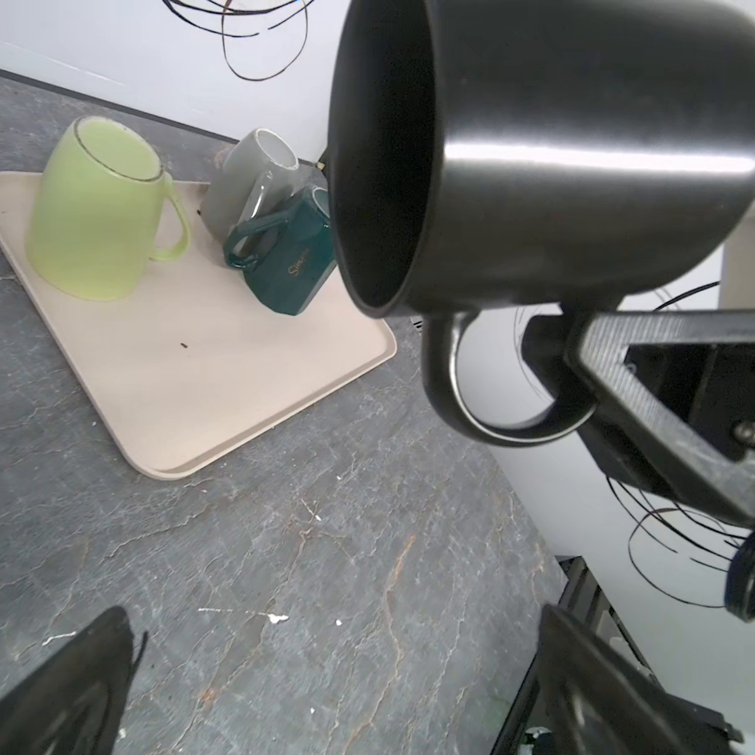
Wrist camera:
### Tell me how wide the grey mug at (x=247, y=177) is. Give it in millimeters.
66

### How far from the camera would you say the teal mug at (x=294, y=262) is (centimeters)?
42.4

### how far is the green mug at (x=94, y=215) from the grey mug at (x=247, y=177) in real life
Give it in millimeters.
173

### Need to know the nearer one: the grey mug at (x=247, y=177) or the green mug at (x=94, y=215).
green mug

